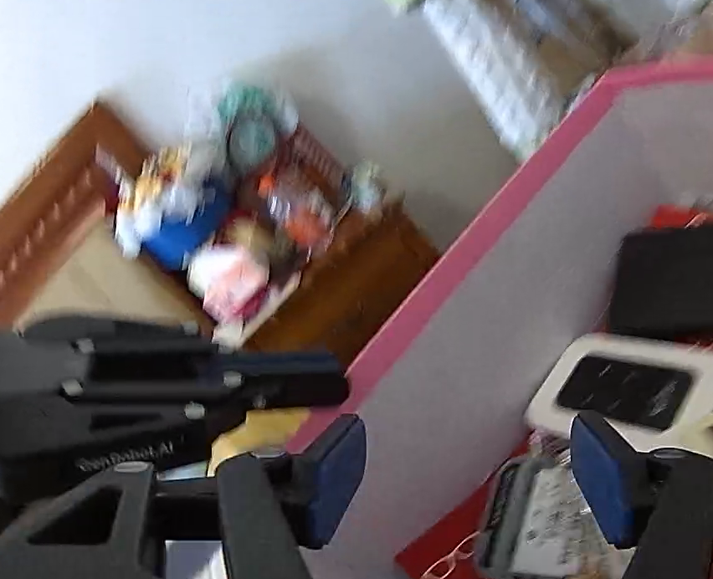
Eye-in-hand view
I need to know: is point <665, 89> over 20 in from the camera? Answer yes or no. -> no
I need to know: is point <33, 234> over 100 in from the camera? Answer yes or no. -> no
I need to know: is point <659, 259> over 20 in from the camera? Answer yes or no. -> no
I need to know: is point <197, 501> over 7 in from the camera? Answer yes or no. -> no
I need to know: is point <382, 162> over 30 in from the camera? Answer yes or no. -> yes
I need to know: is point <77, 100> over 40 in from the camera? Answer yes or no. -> yes
